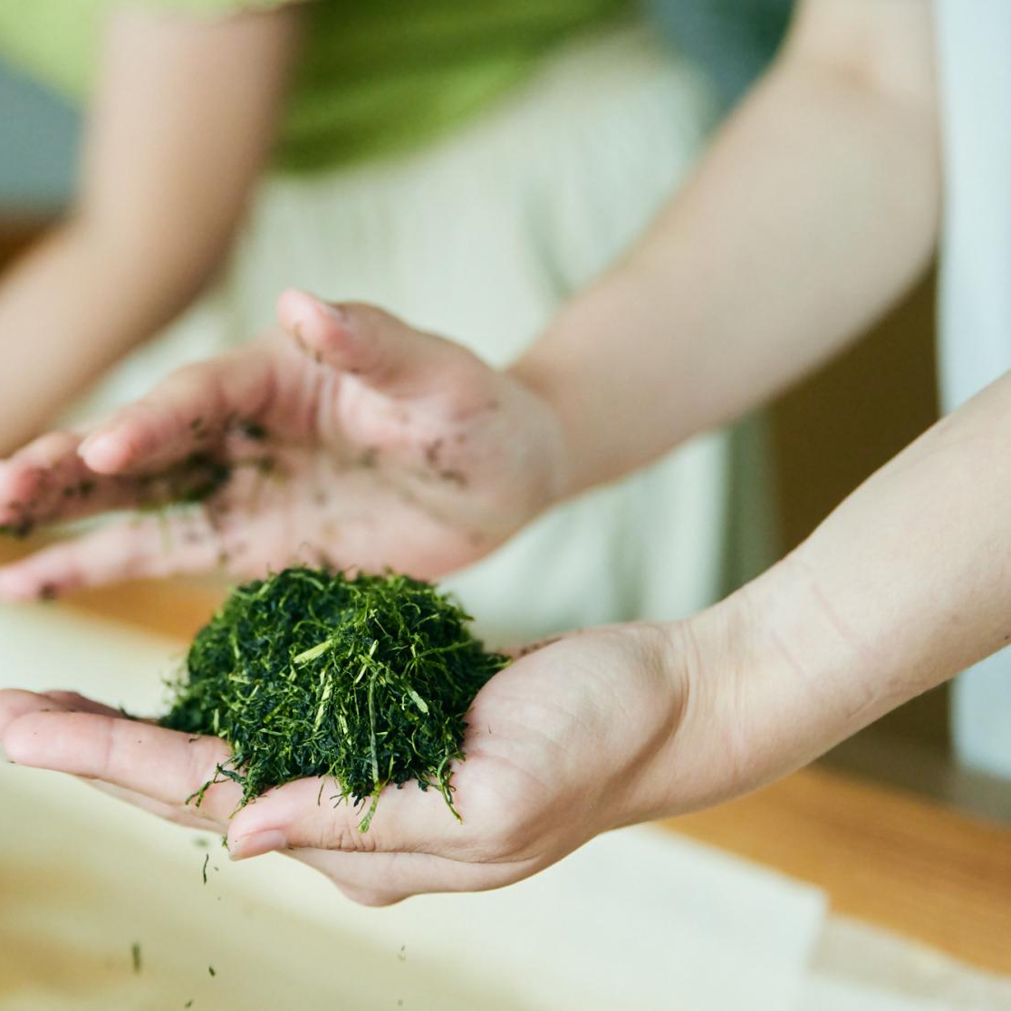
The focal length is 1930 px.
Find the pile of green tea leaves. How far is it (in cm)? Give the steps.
Location: (334, 684)
Edge pixels: (173, 687), (504, 666)
Size in pixels = √((504 - 173)² + (687 - 666)²) = 332 px
Real size ≈ 8.0 cm
Distance from the camera = focal length × real size / size in pixels = 1930 × 8.0 / 332 = 46.5 cm
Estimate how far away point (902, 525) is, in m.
0.434
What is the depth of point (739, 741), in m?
0.444
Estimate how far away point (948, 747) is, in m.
0.569
